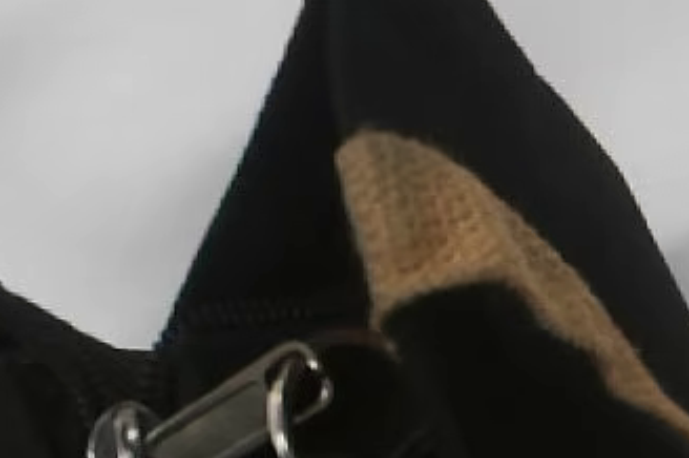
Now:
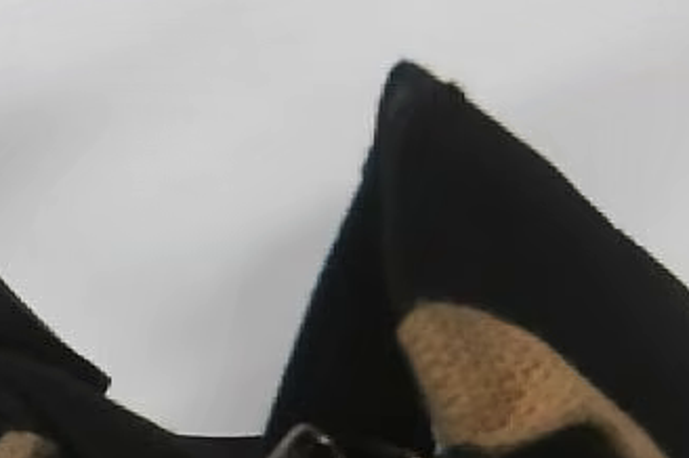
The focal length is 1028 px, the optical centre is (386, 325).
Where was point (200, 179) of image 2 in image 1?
[133, 107]
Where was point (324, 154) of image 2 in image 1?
[252, 71]
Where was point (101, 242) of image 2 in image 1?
[42, 177]
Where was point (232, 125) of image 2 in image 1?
[161, 50]
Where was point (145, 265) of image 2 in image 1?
[86, 195]
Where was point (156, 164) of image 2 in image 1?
[90, 96]
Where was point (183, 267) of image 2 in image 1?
[122, 194]
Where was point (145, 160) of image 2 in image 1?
[80, 93]
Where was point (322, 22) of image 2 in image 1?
out of view
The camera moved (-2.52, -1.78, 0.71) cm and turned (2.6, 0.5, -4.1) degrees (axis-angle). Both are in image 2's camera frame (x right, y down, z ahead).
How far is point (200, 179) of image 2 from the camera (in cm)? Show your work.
Same point in image 1: (133, 107)
Lens distortion: small
Without the rotation = (133, 107) rotated by (-2.6, -0.5, 4.1) degrees = (140, 137)
Parallax in x = 140 - 200 = -60 px
Pixels from centre = 140 - 386 = -246 px
Depth = (focal length * move right - pixels from centre * move ahead) / parallax = (1028 * (-2.52) - (-246) * 0.71) / (-60) = (-2590.56 - (-174.66)) / (-60) = -2415.9 / (-60) = 40.3 cm
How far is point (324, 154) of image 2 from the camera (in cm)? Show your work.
Same point in image 1: (252, 71)
Lens distortion: small
Without the rotation = (252, 71) rotated by (-2.6, -0.5, 4.1) degrees = (261, 111)
Parallax in x = 261 - 324 = -63 px
Pixels from centre = 261 - 386 = -125 px
Depth = (focal length * move right - pixels from centre * move ahead) / parallax = (1028 * (-2.52) - (-125) * 0.71) / (-63) = (-2590.56 - (-88.75)) / (-63) = -2501.81 / (-63) = 39.7 cm
